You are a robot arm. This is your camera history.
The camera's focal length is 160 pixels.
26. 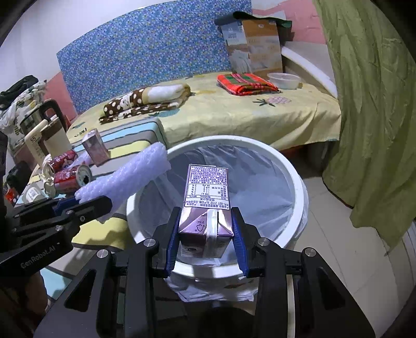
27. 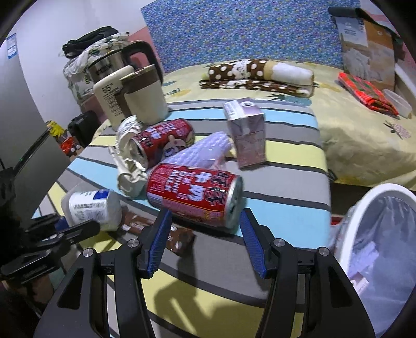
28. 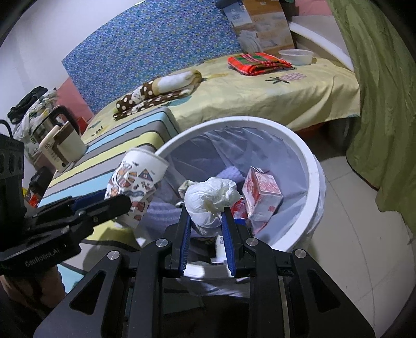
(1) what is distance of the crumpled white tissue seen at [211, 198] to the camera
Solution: 10.7 cm.
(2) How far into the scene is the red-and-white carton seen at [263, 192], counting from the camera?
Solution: 19.7 cm.
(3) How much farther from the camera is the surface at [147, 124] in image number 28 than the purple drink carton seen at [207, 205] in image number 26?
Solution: 27.4 cm.
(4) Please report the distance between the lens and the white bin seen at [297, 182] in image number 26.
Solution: 18.5 cm.
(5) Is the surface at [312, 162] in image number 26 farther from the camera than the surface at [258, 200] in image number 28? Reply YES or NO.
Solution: YES.
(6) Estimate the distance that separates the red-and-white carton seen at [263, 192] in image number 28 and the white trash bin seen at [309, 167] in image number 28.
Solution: 7.2 cm.
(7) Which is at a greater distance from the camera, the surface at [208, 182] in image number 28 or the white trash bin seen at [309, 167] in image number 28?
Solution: The white trash bin seen at [309, 167] in image number 28.
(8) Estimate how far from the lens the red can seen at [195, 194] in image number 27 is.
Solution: 12.6 cm.
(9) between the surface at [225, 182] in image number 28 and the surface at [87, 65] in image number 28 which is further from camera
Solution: The surface at [87, 65] in image number 28.
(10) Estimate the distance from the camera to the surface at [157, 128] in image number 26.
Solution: 42.3 cm.
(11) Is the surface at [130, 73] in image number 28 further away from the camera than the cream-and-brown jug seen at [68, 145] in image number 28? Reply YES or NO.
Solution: YES.
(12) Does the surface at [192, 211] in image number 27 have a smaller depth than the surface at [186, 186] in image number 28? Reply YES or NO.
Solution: YES.
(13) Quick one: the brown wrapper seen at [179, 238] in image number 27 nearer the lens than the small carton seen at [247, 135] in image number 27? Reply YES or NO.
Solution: YES.
